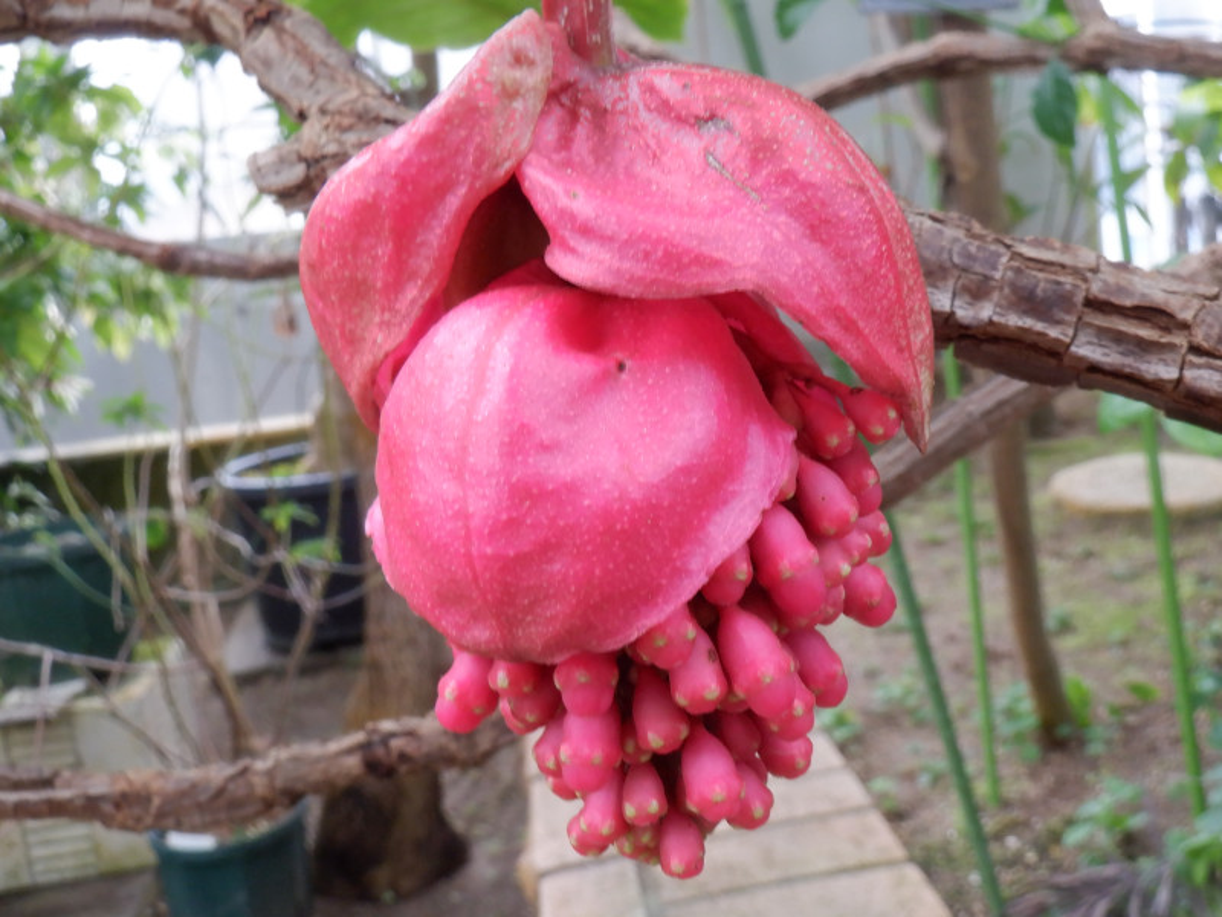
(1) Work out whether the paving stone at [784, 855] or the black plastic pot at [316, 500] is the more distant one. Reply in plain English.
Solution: the black plastic pot
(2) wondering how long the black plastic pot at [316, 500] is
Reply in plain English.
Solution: Probably 0.33 metres.
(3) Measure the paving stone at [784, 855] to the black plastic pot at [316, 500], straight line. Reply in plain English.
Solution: That's roughly 1.24 metres.
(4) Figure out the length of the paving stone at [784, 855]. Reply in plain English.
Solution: About 0.24 metres.
